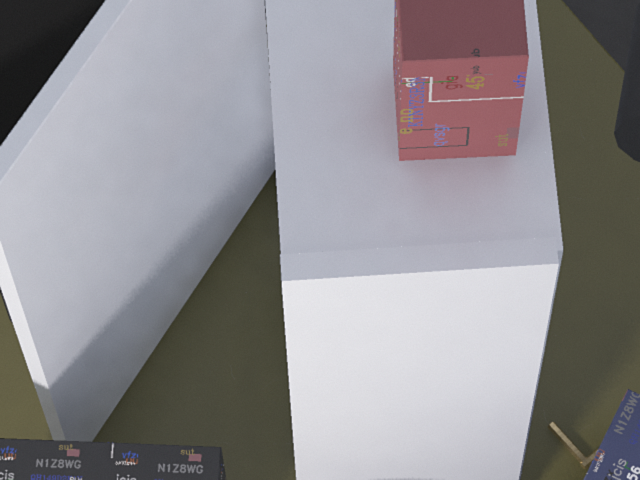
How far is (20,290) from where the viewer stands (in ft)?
5.367

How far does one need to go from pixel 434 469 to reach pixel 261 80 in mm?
318

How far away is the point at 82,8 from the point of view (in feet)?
7.388

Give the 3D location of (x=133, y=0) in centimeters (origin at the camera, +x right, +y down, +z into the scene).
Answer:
(-11.4, -14.6, 155.6)

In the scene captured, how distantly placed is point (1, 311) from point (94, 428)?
0.434 feet

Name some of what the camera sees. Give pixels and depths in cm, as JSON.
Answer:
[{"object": "box", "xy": [459, 77], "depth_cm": 141.0}]

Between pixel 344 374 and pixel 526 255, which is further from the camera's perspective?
pixel 344 374

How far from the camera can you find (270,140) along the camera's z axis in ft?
6.570

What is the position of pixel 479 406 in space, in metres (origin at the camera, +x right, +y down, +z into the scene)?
(0.106, 0.111, 1.701)

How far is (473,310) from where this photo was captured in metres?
1.540

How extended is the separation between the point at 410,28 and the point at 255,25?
0.427 metres

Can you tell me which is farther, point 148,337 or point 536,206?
point 148,337

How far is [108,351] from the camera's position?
188.7 centimetres

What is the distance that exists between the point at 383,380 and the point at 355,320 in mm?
110

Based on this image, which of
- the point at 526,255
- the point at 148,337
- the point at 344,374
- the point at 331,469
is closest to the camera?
the point at 526,255

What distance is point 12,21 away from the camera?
219.1 centimetres

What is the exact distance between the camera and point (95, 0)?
88.79 inches

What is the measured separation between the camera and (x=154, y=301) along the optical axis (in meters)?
1.932
